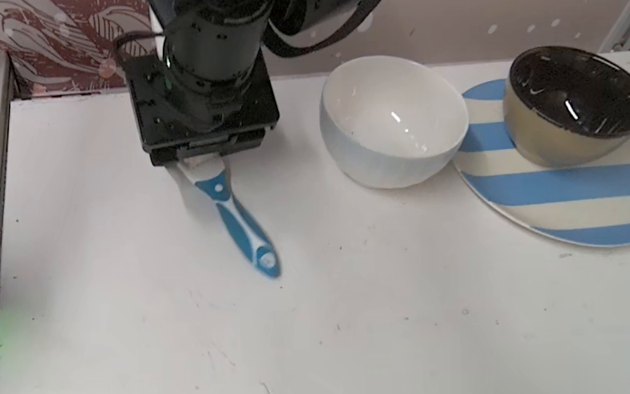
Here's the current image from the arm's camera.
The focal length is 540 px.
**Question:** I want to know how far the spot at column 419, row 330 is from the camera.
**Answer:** 40.9 cm

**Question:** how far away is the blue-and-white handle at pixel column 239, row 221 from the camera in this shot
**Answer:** 43.7 cm

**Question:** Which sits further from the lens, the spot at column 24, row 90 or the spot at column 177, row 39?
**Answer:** the spot at column 24, row 90

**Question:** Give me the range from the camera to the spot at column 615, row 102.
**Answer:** 53.7 cm

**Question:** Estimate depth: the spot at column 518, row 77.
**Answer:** 54.1 cm

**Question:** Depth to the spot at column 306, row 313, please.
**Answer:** 39.9 cm

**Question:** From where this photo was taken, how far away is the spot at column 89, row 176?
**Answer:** 44.7 cm

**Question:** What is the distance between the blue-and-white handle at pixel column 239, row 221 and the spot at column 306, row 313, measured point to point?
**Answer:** 9.1 cm

